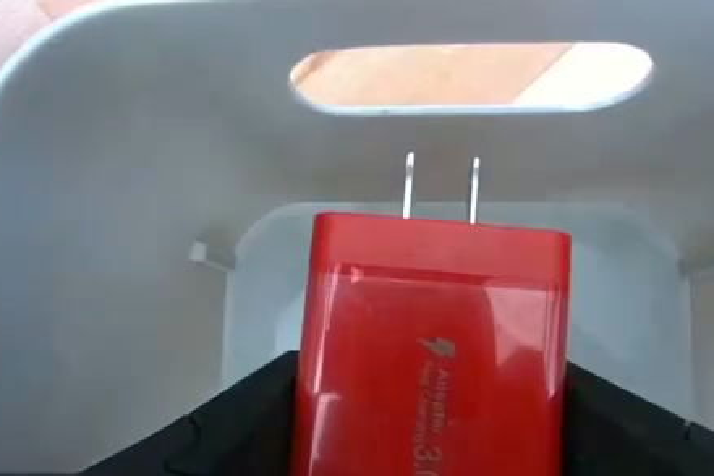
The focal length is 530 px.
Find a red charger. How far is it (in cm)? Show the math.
Pixel: (423, 471)
Opposite edges: (304, 344), (565, 370)
Size in pixels = √((565 - 304)² + (370 - 344)²) = 262 px
Actual size ≈ 4.2 cm
Distance from the camera = focal length · actual size / size in pixels = 530 · 4.2 / 262 = 8.5 cm
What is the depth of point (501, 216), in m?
0.142
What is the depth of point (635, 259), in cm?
13.8
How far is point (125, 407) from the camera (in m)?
0.103
